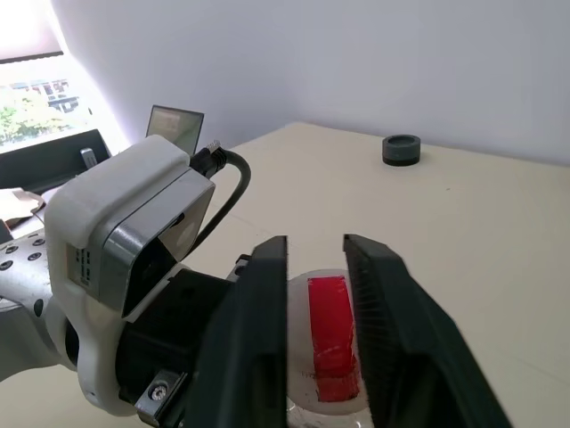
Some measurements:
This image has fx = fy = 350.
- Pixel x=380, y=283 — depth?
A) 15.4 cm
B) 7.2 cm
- B) 7.2 cm
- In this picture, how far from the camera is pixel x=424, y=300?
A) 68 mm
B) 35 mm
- A) 68 mm
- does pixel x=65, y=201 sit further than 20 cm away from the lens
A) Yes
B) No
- B) No
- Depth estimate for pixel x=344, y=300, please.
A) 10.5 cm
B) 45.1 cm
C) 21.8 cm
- A) 10.5 cm
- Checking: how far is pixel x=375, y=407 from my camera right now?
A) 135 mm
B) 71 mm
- B) 71 mm
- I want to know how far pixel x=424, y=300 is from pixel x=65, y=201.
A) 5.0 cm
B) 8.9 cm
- B) 8.9 cm
